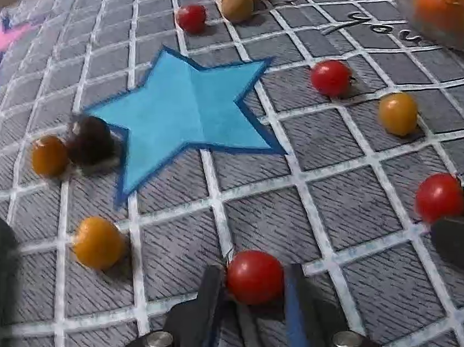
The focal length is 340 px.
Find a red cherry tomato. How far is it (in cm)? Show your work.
Position in the image: (255, 277)
Edges: (226, 277), (284, 277)
Size in pixels = 284 − 226 = 58 px
True size ≈ 2.0 cm
Depth = focal length × true size ÷ size in pixels = 340 × 2.0 ÷ 58 = 11.7 cm
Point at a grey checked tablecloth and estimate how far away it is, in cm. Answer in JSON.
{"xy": [361, 170], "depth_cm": 15.7}
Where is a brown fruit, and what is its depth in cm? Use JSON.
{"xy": [237, 7], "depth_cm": 23.6}
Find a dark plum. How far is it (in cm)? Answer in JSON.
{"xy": [91, 141], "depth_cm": 16.3}
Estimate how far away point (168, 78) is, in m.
0.209
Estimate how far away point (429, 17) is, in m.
0.204
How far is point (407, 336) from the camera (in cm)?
11.2
